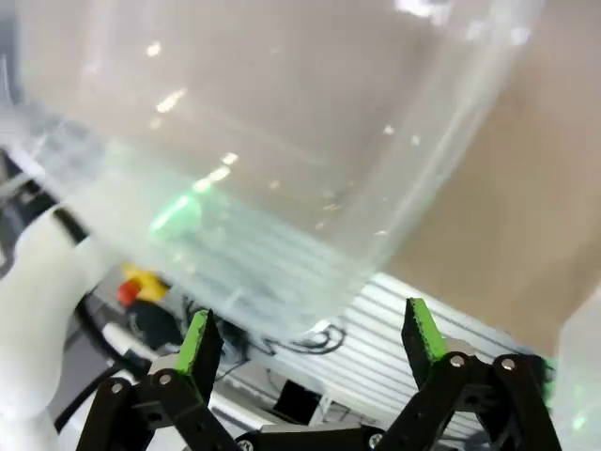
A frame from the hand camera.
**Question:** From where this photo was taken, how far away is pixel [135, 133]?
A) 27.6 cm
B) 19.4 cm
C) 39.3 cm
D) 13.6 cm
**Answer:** A) 27.6 cm

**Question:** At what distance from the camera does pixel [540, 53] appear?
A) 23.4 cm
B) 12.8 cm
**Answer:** B) 12.8 cm

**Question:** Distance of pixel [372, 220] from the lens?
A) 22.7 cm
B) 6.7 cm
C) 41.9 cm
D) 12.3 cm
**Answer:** A) 22.7 cm

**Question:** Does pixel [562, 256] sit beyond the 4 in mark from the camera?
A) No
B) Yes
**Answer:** B) Yes

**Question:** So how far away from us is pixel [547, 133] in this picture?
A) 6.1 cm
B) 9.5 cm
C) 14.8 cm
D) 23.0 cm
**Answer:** C) 14.8 cm

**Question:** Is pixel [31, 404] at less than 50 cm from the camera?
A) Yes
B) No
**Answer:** A) Yes

